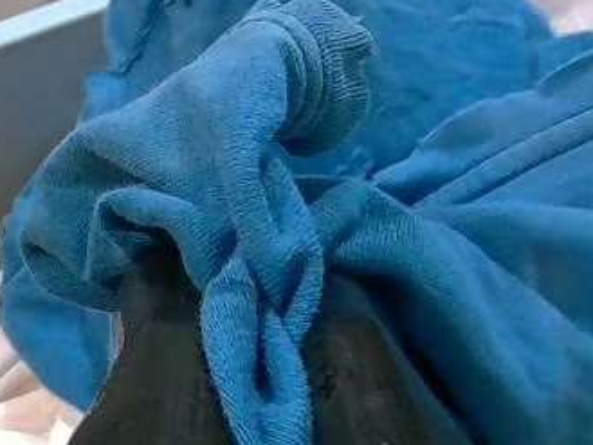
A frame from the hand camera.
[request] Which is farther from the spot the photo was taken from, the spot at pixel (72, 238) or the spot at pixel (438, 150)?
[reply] the spot at pixel (438, 150)
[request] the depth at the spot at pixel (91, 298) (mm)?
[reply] 101 mm
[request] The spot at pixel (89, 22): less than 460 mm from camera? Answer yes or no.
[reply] yes
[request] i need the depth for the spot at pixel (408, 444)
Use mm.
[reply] 61 mm
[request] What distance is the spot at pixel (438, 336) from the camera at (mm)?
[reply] 90 mm
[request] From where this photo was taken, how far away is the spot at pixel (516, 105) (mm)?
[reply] 145 mm
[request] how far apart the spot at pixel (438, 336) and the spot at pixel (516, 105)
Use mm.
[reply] 70 mm
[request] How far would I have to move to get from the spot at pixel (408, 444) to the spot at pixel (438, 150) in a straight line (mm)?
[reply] 88 mm
